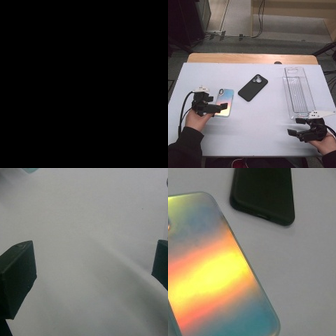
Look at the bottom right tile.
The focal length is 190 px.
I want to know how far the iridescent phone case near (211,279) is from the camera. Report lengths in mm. Maybe 155 millimeters.
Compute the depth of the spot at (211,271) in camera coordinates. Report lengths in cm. The camera is 16 centimeters from the spot at (211,271).
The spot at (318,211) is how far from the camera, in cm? The spot at (318,211) sits about 27 centimeters away.
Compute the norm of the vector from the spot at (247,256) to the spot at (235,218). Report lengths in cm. Looks like 5 centimeters.
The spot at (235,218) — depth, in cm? About 20 centimeters.
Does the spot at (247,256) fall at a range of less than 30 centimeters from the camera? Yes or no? yes
